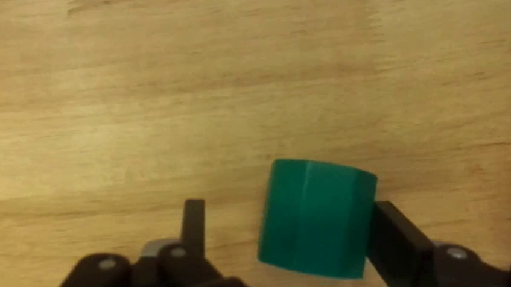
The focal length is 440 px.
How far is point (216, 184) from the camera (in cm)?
18.8
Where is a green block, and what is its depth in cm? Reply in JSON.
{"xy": [314, 236], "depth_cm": 15.4}
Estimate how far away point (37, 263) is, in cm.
19.0
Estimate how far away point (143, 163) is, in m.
0.191
